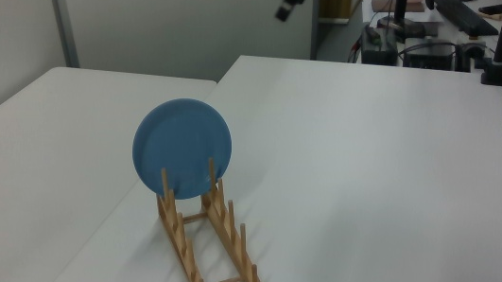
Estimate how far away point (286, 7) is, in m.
0.991
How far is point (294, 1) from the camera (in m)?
0.958
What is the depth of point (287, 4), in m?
0.984
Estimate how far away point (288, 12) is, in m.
1.000
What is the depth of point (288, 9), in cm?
99.2
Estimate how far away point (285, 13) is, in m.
0.996
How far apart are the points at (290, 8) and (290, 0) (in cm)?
3.4
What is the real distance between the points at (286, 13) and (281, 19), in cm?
1.5
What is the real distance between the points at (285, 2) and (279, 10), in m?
0.020
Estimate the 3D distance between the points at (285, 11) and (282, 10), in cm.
0.5
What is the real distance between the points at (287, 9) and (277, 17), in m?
0.029
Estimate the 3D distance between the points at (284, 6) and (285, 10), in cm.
0.8
